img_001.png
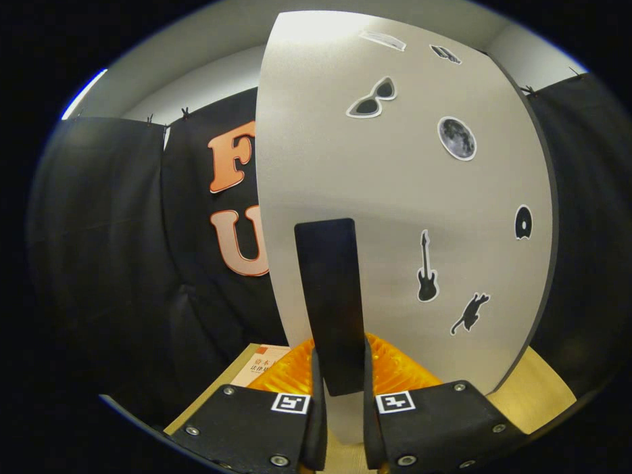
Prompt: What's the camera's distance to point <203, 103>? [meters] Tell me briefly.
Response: About 0.797 meters from the camera.

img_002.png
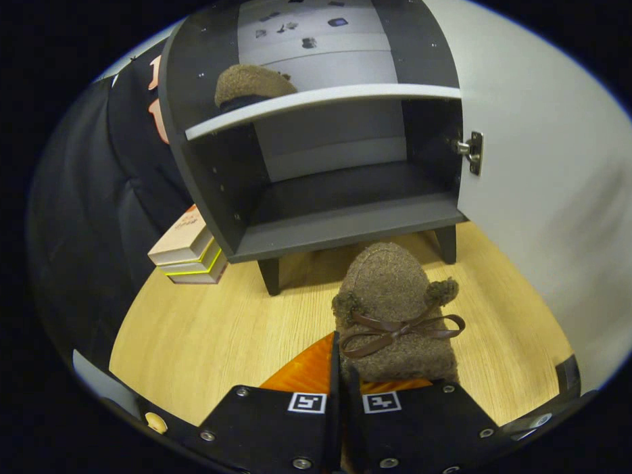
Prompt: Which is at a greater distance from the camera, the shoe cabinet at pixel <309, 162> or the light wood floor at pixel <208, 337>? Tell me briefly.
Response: The more distant is the shoe cabinet.

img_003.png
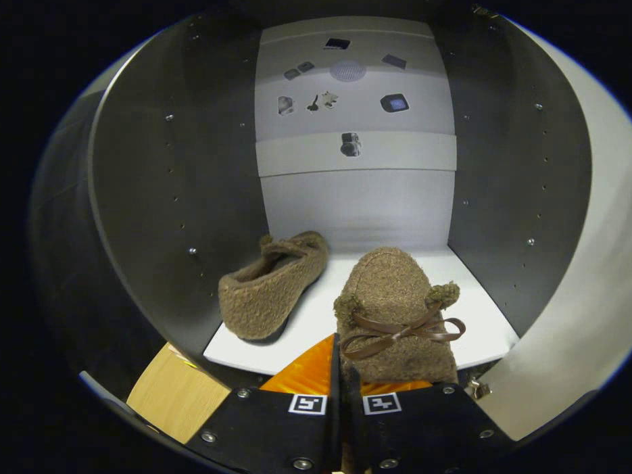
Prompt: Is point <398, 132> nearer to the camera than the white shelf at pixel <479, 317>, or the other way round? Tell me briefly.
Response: The white shelf at pixel <479, 317> is in front.

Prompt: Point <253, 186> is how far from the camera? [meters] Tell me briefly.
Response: The camera is 0.348 meters from point <253, 186>.

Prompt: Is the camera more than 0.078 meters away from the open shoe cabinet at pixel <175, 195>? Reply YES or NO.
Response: YES

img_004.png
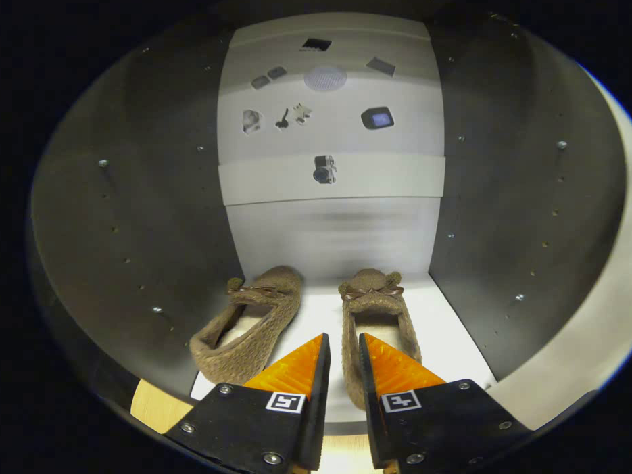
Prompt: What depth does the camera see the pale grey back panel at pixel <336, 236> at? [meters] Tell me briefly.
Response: Depth: 0.335 meters.

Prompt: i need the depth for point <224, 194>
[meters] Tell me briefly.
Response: 0.317 meters.

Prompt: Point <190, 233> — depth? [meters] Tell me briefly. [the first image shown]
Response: I'd say 0.843 meters.

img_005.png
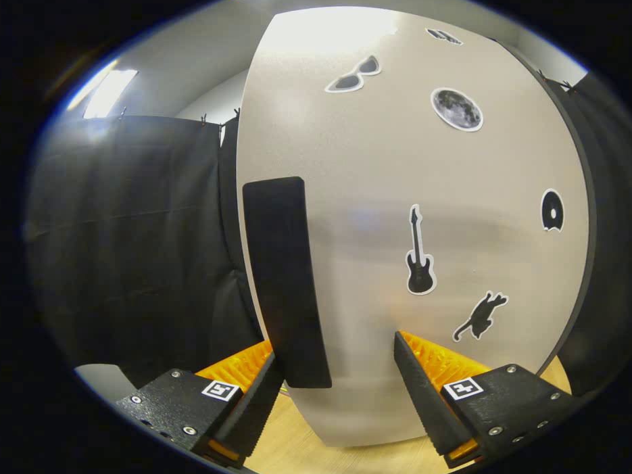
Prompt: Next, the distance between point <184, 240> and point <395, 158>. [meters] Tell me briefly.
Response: Approximately 0.940 meters.

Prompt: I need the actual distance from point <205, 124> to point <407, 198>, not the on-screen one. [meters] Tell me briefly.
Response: Best guess: 1.228 meters.

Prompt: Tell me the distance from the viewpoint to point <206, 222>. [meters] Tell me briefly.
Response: Its depth is about 0.927 meters.

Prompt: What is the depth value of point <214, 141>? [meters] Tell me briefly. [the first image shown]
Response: Somewhere near 0.789 meters.

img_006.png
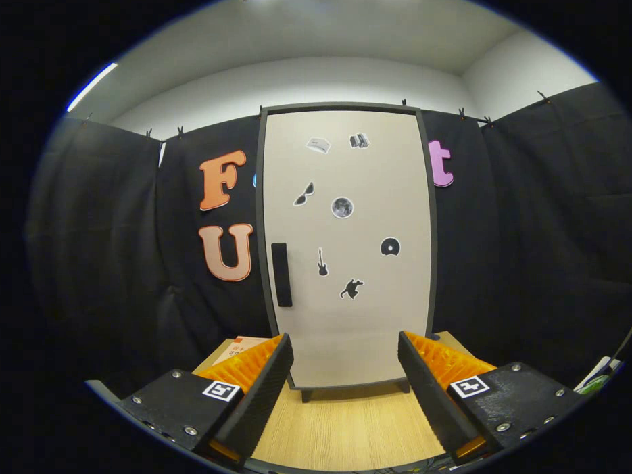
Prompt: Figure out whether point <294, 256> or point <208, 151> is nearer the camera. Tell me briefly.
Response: That's point <294, 256>.

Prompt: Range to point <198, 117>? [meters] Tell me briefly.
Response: Somewhere near 1.011 meters.

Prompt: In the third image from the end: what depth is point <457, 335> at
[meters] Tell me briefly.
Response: 0.213 meters.

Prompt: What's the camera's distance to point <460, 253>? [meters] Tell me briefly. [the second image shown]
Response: Approximately 0.351 meters.

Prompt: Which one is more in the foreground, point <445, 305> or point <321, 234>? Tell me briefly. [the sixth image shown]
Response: Point <321, 234>, I think.

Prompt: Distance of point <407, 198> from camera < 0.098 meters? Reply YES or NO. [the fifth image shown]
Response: NO

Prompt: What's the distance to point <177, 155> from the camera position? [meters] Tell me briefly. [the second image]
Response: Around 0.197 meters.

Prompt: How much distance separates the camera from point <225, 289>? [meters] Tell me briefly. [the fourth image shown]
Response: 0.311 meters.

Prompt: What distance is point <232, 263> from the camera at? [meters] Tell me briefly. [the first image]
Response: Around 0.832 meters.

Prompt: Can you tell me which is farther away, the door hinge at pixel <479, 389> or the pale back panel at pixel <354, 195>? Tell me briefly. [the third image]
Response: The pale back panel is deeper.

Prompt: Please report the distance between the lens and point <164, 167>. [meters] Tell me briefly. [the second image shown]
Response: Estimated at 0.640 meters.

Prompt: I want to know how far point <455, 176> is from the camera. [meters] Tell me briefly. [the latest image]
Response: 0.966 meters from the camera.

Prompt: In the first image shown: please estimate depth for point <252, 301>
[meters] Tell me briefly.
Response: Around 0.842 meters.

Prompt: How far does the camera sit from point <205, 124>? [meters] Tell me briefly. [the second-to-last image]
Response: The camera is 0.927 meters from point <205, 124>.

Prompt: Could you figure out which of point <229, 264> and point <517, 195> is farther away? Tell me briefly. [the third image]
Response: My answer is point <229, 264>.

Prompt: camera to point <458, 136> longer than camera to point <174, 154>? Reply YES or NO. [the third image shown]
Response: YES

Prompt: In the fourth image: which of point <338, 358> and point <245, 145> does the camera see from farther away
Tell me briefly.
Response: Probably point <245, 145>.

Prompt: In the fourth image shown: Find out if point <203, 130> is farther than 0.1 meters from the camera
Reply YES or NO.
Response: YES

